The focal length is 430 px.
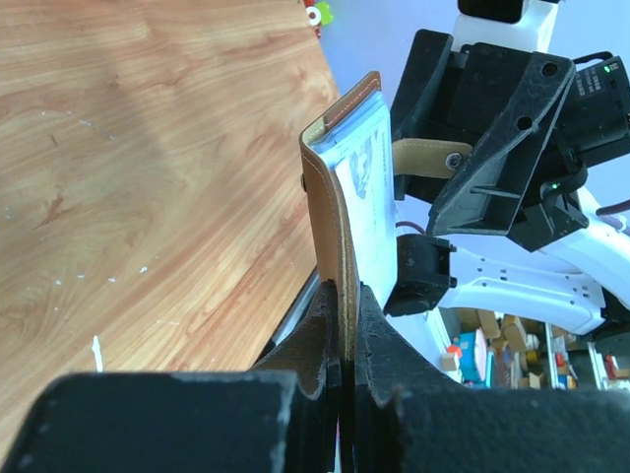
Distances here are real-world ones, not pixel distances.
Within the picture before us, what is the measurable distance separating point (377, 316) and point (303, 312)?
0.393 m

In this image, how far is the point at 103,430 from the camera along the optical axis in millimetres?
32

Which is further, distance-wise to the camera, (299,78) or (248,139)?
(299,78)

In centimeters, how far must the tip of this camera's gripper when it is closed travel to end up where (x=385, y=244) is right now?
4.8

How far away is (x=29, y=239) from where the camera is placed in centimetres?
26.4

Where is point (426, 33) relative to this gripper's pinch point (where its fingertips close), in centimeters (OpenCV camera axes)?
(5.6, -14.2, 10.4)

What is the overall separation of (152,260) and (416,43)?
242 mm

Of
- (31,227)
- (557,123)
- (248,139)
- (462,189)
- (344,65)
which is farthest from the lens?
(344,65)

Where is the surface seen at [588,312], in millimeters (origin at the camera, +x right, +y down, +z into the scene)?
(316, 88, 463)

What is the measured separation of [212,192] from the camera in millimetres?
402

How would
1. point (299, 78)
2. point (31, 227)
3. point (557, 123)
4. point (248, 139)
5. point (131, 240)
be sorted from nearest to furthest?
point (31, 227)
point (557, 123)
point (131, 240)
point (248, 139)
point (299, 78)

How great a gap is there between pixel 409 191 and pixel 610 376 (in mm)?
4750

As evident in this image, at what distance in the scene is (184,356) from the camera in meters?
0.342

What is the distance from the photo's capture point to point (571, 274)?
486 mm

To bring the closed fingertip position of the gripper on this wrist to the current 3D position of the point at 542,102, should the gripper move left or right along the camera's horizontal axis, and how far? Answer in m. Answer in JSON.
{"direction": "right", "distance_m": 0.107}

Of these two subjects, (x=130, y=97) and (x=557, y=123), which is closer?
(x=557, y=123)

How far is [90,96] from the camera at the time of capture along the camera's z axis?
31.5cm

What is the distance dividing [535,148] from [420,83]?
0.075 m

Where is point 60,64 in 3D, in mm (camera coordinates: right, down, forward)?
(-171, -116, 301)

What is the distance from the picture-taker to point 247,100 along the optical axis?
1.558 ft

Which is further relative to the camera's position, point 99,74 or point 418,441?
point 99,74

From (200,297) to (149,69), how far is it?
0.194 meters

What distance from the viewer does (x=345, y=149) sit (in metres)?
0.145

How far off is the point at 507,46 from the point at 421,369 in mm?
236

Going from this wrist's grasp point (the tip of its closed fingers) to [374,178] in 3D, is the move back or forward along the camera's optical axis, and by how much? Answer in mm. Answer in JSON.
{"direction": "forward", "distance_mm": 19}

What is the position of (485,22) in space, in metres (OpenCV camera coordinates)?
(0.103, -0.129, 0.247)

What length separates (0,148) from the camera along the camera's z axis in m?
0.261
